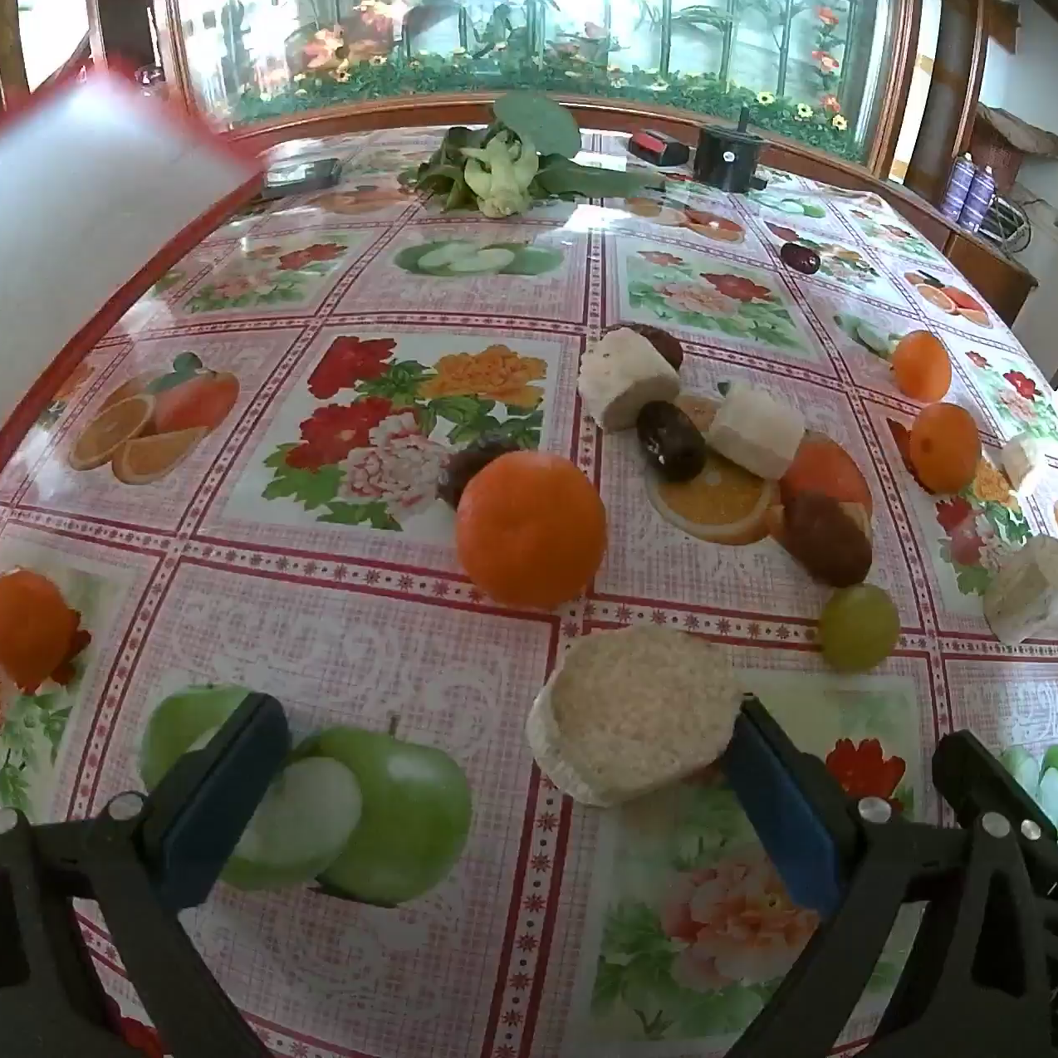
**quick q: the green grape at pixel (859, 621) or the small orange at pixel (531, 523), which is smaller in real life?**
the green grape

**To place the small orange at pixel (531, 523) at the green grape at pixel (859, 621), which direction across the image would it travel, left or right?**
right

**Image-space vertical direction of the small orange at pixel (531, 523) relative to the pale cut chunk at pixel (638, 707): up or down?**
up

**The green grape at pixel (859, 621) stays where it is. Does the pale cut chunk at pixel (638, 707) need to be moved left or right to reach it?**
right

